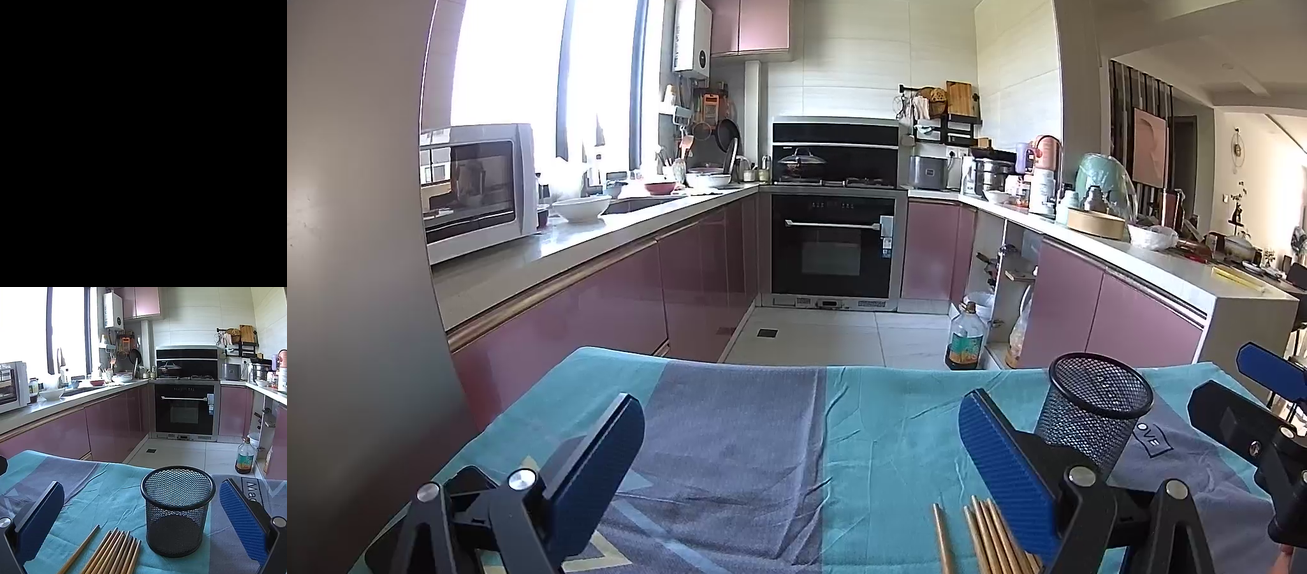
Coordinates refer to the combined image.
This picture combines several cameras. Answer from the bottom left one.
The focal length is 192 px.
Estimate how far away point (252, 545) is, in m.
0.067
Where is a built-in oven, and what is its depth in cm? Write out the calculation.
Pixel: (185, 409)
Endpoints: (154, 409), (217, 411)
Apparent size = √((217 - 154)² + (411 - 409)²) = 63 px
True size ≈ 80.1 cm
Depth = focal length × true size / apparent size = 192 × 80.1 / 63 = 244.1 cm
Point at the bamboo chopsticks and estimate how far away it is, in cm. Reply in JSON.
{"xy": [105, 572], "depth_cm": 18.7}
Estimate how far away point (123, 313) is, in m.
2.458
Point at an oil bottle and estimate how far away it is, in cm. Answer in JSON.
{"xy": [245, 459], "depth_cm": 156.6}
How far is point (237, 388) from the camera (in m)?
2.045
